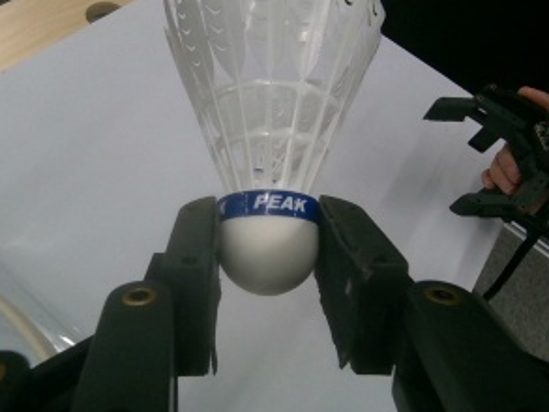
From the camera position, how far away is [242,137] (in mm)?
94

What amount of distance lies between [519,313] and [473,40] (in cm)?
95.5

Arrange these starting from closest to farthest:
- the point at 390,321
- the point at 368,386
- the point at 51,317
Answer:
the point at 390,321 < the point at 51,317 < the point at 368,386

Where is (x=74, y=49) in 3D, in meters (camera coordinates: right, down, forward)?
(-0.217, -0.170, 0.418)

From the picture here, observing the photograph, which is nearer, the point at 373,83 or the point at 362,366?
the point at 362,366

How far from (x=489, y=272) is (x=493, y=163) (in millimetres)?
1049

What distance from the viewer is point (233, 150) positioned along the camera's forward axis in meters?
0.096

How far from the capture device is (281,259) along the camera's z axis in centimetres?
9.1

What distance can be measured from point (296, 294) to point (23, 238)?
24.2 centimetres

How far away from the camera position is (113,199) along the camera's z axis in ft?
1.177

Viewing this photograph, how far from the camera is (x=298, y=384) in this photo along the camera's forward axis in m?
0.336

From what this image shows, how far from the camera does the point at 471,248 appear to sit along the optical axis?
0.447 meters

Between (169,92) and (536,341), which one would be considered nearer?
(169,92)

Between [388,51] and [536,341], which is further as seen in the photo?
[536,341]

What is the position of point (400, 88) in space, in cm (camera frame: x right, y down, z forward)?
(15.5, -14.7, 53.0)

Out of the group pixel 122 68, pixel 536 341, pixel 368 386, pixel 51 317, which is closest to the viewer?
pixel 51 317

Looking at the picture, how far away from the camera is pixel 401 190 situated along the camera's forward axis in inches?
18.02

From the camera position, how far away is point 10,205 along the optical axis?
328mm

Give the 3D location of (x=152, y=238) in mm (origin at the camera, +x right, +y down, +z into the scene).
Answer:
(-109, 29, 354)

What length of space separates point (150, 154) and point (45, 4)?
0.256 metres

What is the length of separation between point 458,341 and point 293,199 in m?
0.043

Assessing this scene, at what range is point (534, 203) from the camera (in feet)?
1.157
